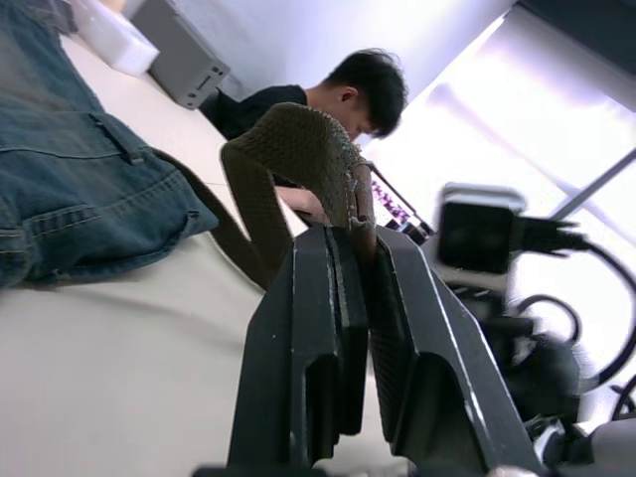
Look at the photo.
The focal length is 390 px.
Prompt: How far away from the viewer does pixel x=146, y=58 sit?
Response: About 60.6 centimeters.

Prompt: How far away from the viewer does pixel x=359, y=223 sit?
Response: About 7.7 centimeters.

Prompt: How far away from the viewer does pixel x=122, y=305 sit?
Response: About 23.0 centimeters.

Prompt: How far away from the viewer does pixel x=489, y=232 sit?
Response: About 21.3 centimeters.

Prompt: How far away from the viewer does pixel x=162, y=289 sit?
Response: About 27.1 centimeters.

Prompt: How far away from the viewer does pixel x=452, y=270 sit?
Response: About 22.7 centimeters.

